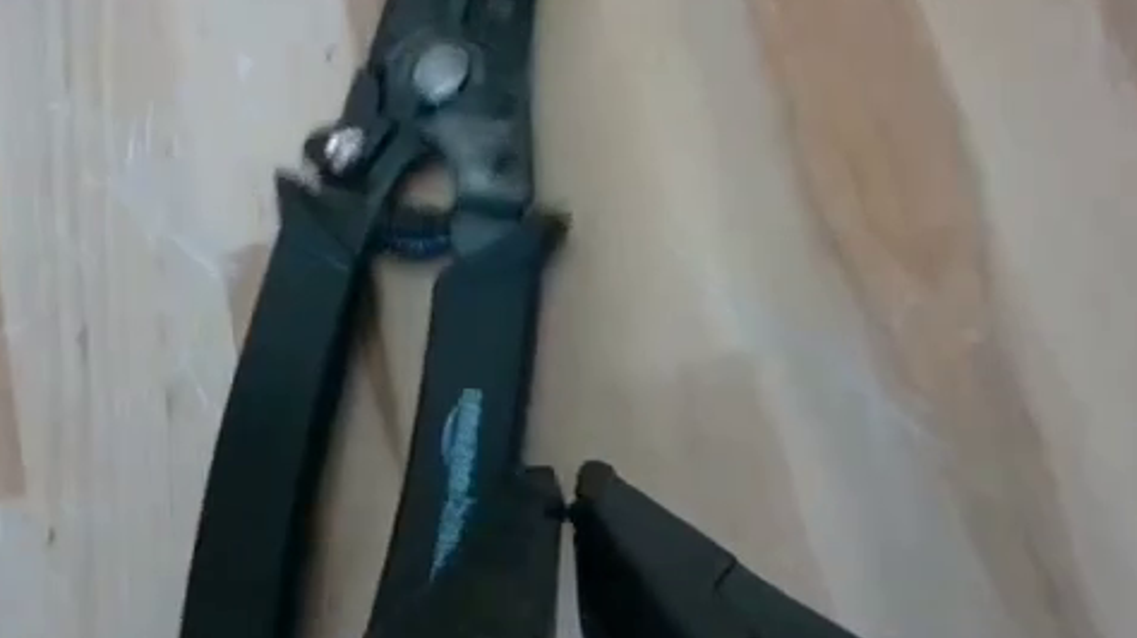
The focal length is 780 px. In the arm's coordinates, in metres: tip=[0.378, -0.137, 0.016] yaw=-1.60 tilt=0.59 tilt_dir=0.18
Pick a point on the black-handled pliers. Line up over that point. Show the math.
Black-handled pliers: at (425, 241)
Where the gripper would land: (580, 507)
Error right in the image ≈ -0.025 m
Error up in the image ≈ 0.046 m
Image right, in the arm's axes = (cos(yaw), sin(yaw)) = (cos(-1.60), sin(-1.60)) = (-0.029, -1.000)
Image up, in the arm's axes = (-sin(yaw), cos(yaw)) = (1.000, -0.029)
Move = error right · image right + error up · image up = -0.025 · (-0.029, -1.000) + 0.046 · (1.000, -0.029) = (0.047, 0.024) m
Goal = tip + move = (0.378, -0.137) + (0.047, 0.024) = (0.425, -0.113) m
Length of the move = √(0.047² + 0.024²) = 0.053 m
Lined up already (within 0.02 m)? 0.053 ≥ 0.02, so no
